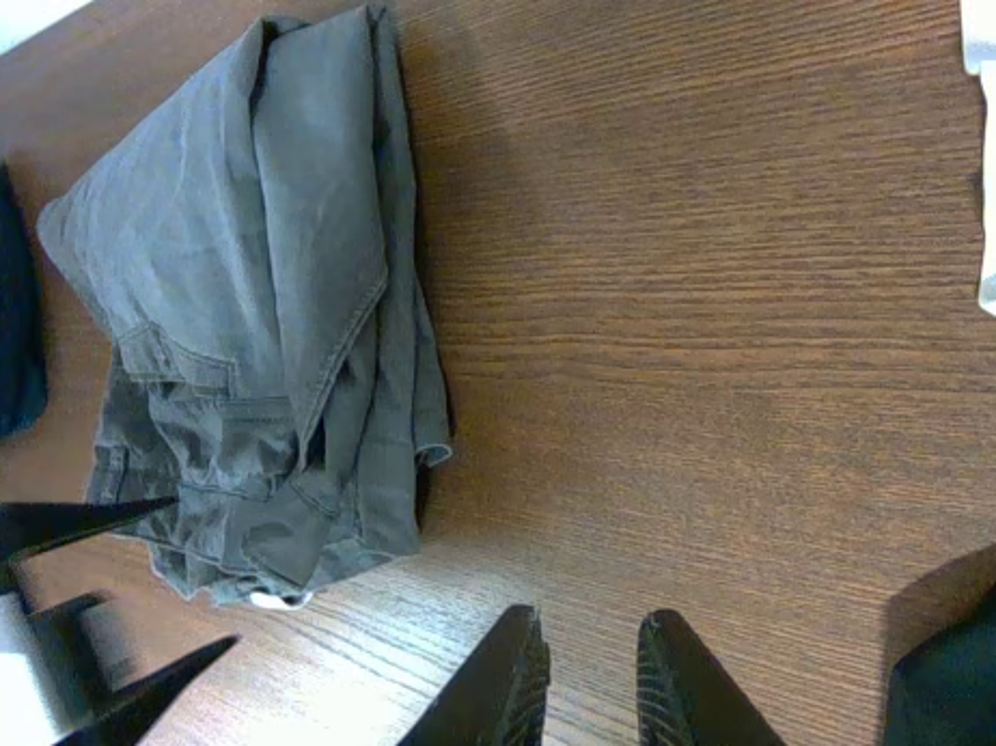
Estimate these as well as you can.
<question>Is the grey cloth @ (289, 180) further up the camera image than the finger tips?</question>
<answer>yes</answer>
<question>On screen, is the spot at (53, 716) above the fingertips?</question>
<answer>no</answer>
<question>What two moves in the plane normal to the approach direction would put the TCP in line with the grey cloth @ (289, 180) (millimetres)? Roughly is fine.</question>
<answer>133 mm left, 26 mm up</answer>
